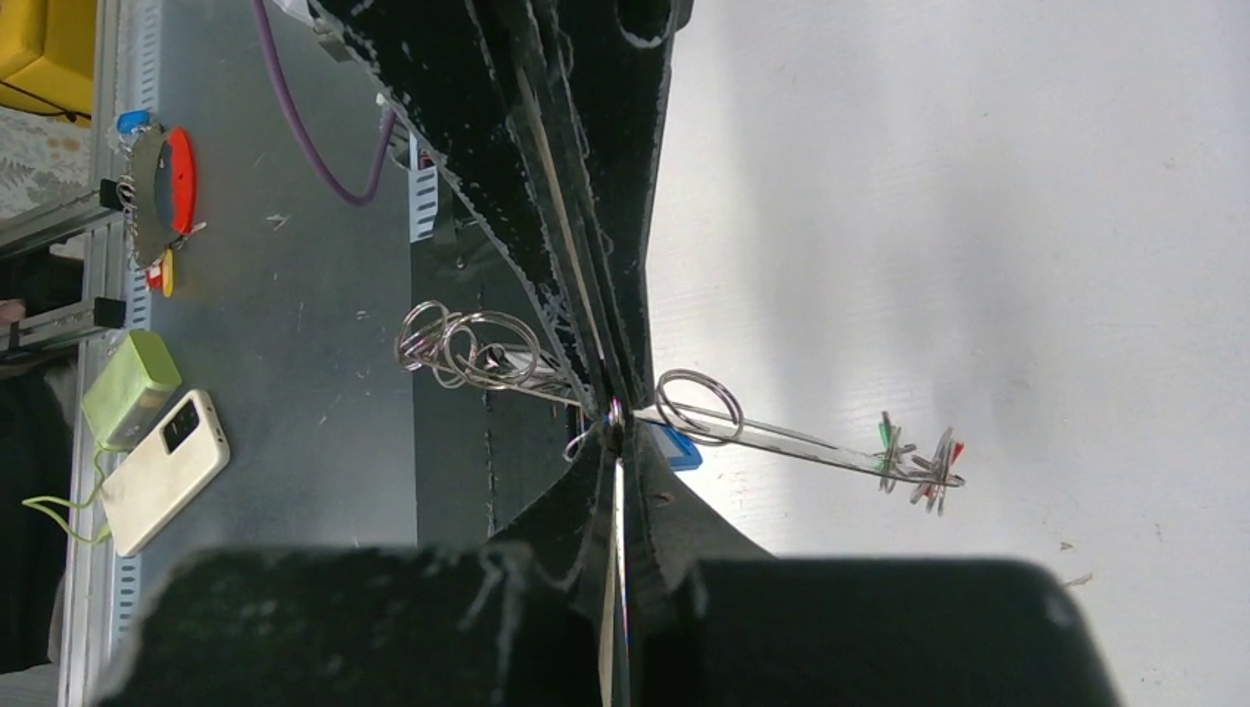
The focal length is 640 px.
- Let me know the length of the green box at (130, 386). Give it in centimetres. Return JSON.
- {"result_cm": 11.0}
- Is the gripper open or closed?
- The gripper is closed, with its tips meeting around a thin, shiny item.
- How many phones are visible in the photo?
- There is one phone visible.
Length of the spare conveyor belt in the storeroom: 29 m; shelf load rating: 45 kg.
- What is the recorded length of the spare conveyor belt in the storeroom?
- 29 m
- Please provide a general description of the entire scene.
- A dark, worn gripper is positioned above a work surface that is dark grey on the left and pale on the right. Its tips meet around a thin, shiny item with metal rings and small spiky pieces at one end. Along the left edge lie a cream-coloured phone, a green block-shaped object and a red and grey item, with a purple cable near the top.
